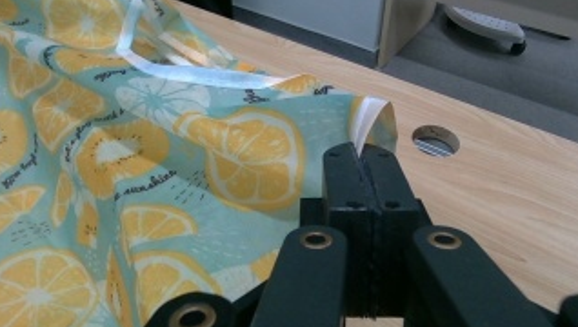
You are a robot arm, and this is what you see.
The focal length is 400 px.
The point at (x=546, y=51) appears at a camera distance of 163.3 cm.
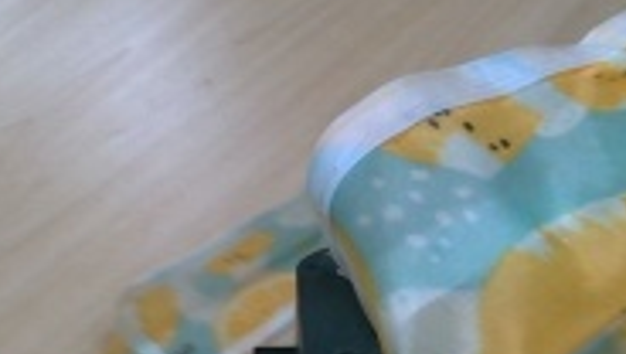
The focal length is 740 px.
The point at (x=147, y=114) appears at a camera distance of 38.6 cm.
